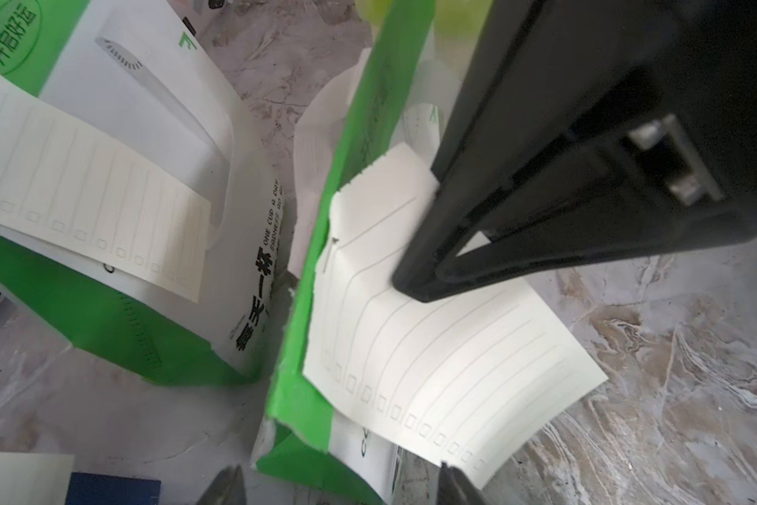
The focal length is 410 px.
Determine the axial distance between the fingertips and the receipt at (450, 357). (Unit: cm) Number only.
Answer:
4
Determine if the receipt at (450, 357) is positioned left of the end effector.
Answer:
No.
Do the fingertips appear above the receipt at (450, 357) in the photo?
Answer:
No.
